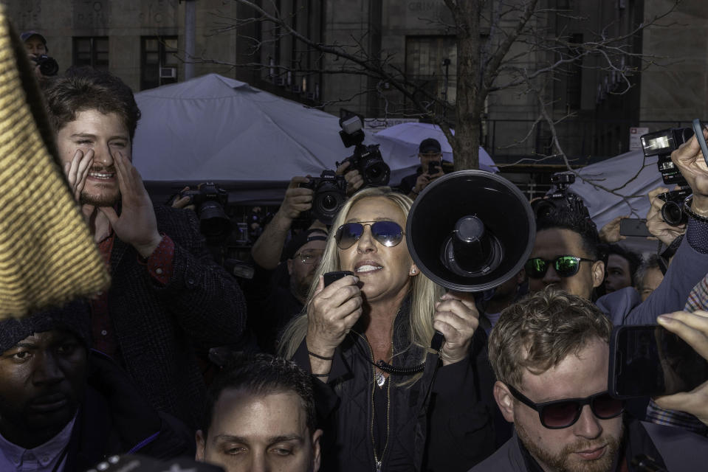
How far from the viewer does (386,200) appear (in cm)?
316

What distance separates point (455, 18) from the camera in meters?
5.34

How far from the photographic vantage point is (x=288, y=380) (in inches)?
97.7

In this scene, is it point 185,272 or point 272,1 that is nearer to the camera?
point 185,272

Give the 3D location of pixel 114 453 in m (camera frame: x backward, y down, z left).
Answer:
(-2.25, 0.65, 0.71)

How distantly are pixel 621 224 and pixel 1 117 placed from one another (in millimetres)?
4026

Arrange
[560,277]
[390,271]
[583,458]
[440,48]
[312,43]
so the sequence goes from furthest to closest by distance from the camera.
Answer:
[440,48]
[312,43]
[560,277]
[390,271]
[583,458]

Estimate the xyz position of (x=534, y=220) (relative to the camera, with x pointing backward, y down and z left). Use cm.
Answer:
(-251, -5, -60)

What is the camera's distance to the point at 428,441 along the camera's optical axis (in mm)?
2578

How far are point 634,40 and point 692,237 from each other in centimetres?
1941

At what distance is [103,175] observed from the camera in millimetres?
2352

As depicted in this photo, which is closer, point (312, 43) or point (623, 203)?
point (312, 43)

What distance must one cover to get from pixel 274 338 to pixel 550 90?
25.6 metres

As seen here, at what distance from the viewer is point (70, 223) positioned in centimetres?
83

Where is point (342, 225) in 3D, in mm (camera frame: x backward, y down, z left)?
(-3111, -44, 49)

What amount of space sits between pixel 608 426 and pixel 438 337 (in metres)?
0.59

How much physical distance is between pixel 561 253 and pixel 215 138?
5835mm

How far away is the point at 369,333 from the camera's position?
2967mm

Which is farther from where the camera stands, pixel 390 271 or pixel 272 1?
pixel 272 1

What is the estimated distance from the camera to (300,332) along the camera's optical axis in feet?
9.75

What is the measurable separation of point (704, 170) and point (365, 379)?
134 cm

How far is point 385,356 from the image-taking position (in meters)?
2.89

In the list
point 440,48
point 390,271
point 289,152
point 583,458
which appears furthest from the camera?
point 440,48
